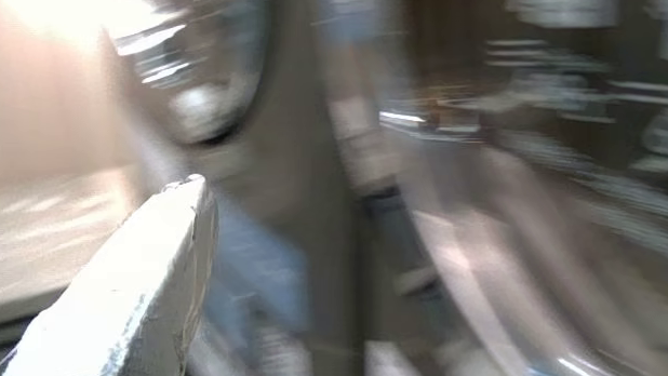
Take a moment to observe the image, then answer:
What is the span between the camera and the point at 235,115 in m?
0.717

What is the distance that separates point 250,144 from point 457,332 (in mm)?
339

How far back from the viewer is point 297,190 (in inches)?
25.75

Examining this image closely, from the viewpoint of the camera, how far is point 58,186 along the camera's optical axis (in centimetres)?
172.9

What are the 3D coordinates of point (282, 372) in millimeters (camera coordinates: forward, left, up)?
(788, 56, -205)

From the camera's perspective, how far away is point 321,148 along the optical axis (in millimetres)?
619

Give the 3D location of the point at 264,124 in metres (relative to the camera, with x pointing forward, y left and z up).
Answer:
(0.673, 0.064, 0.058)

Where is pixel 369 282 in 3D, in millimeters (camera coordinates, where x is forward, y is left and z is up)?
(545, -27, -73)

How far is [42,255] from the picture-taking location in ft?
4.738

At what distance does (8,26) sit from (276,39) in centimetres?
118.9

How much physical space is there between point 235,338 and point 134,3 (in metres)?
0.442

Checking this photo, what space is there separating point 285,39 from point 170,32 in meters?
0.267

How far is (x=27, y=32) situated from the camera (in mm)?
1627

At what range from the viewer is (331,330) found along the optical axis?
0.691m

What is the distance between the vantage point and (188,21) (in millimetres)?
776

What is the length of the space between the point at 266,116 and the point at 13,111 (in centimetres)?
120.1

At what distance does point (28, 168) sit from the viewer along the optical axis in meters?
1.730
